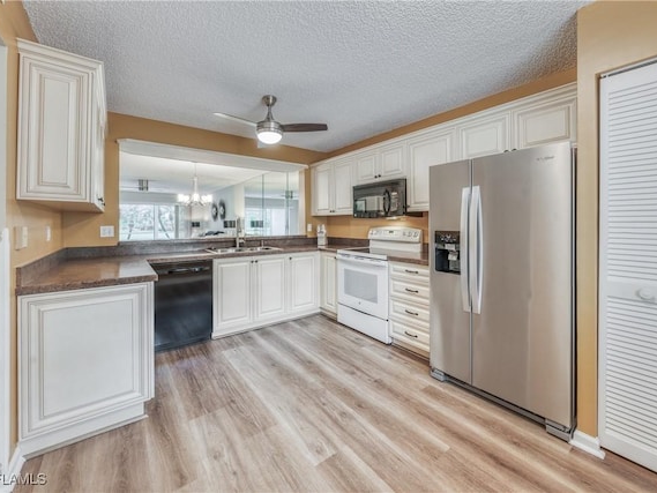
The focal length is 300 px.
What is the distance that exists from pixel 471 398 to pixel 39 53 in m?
3.36

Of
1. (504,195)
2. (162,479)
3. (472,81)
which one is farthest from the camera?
(472,81)

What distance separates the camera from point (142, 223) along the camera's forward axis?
3766 millimetres

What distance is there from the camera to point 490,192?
2.00 m

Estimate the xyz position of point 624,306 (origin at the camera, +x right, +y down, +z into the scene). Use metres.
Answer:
(1.54, 0.31, 1.52)

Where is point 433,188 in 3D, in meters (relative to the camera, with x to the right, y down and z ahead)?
(0.84, -0.46, 2.38)

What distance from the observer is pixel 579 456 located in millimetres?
1581

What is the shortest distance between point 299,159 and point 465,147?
8.35 ft

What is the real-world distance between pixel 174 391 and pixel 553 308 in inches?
104

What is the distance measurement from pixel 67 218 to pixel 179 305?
133 cm

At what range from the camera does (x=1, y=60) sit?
1.39m

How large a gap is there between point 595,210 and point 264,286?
3087mm

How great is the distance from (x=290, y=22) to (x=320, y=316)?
3.21 metres

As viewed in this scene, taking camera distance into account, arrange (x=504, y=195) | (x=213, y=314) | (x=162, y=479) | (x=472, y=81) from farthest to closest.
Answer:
(x=213, y=314) > (x=472, y=81) > (x=504, y=195) > (x=162, y=479)

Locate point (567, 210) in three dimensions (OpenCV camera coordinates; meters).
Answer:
(1.36, -0.20, 1.67)

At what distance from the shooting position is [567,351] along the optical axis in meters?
1.70

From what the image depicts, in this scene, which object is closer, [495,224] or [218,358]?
[495,224]

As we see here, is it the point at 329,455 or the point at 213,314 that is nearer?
the point at 329,455

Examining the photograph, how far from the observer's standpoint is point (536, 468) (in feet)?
4.95

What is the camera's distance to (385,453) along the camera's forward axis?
5.36 feet

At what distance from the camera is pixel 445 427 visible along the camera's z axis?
1.83 m

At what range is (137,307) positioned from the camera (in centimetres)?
194

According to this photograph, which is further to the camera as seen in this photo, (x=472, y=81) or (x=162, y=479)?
(x=472, y=81)
